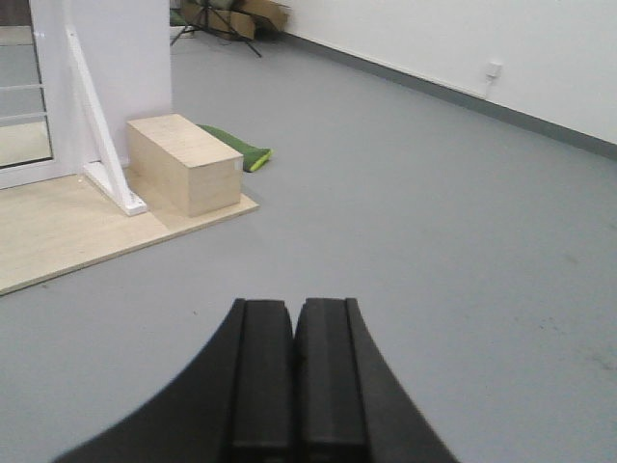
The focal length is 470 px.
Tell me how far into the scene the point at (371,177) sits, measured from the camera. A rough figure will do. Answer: Around 226 cm
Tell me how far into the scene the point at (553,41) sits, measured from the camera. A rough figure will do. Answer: Around 295 cm
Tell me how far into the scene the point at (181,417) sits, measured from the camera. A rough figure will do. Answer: Around 9 cm
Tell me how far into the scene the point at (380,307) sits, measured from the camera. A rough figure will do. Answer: Around 146 cm
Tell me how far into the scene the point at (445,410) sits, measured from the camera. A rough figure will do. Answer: Around 116 cm
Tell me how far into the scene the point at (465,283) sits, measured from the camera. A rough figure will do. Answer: Around 161 cm
